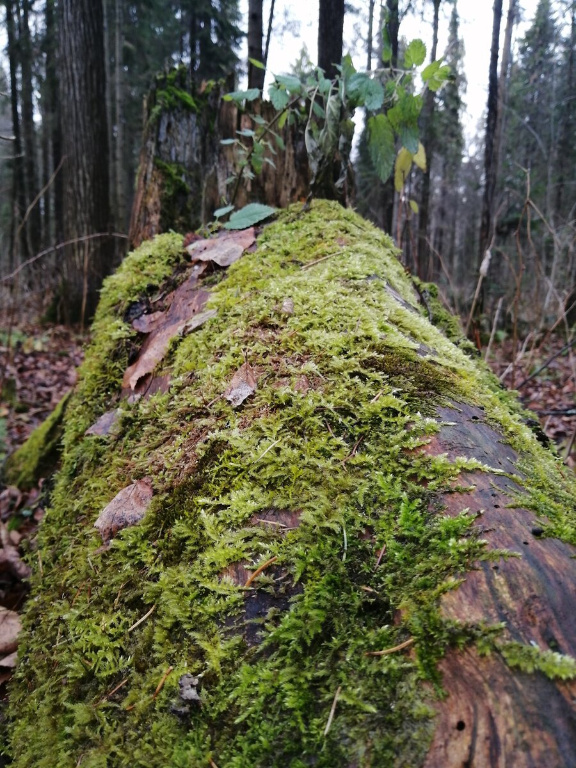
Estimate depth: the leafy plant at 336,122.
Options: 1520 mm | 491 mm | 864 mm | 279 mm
864 mm
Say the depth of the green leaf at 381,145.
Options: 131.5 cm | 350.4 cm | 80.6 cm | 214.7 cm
80.6 cm
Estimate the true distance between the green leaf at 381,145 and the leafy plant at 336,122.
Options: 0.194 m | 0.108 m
0.108 m
